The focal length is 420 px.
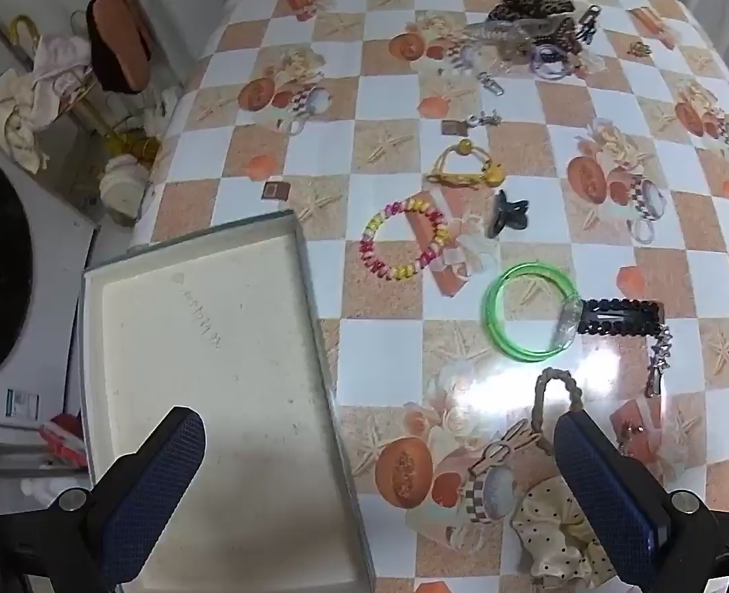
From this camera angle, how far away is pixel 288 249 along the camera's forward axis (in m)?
0.337

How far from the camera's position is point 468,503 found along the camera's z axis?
26.8 cm

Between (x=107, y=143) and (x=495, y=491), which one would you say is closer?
(x=495, y=491)

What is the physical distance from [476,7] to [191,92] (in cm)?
36.8

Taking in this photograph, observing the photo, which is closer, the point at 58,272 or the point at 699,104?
the point at 699,104

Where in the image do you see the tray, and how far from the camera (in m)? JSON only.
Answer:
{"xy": [210, 404], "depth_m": 0.302}

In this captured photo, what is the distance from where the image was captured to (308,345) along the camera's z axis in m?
0.311

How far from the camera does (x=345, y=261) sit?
33.4 cm

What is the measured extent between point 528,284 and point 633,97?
281 mm

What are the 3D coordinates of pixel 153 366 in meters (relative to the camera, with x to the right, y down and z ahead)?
(-0.176, 0.059, 0.315)

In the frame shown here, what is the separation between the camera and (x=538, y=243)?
32.2 centimetres

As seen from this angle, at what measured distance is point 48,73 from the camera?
0.562 meters

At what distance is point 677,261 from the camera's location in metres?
0.302

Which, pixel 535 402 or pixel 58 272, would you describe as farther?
pixel 58 272

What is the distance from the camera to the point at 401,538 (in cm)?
26.6

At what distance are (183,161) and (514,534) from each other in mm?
446

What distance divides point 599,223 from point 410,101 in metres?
0.215

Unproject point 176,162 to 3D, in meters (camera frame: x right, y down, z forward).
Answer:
(-0.194, -0.136, 0.383)
